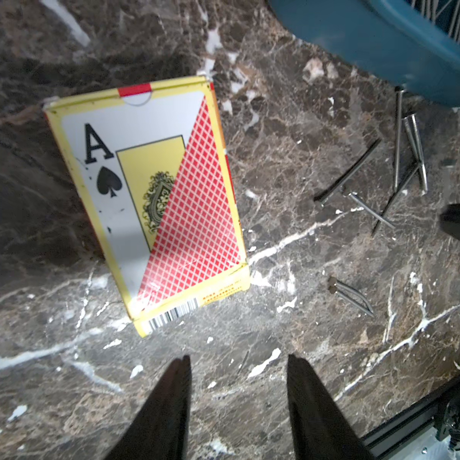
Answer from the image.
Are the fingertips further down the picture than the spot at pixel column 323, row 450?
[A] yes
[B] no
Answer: [B]
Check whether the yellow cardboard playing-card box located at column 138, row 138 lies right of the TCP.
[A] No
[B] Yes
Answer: [A]
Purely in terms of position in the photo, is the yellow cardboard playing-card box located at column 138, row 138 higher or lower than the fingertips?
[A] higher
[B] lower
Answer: [A]
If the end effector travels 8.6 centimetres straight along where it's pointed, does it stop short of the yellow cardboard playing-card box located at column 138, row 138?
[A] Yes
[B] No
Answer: [B]
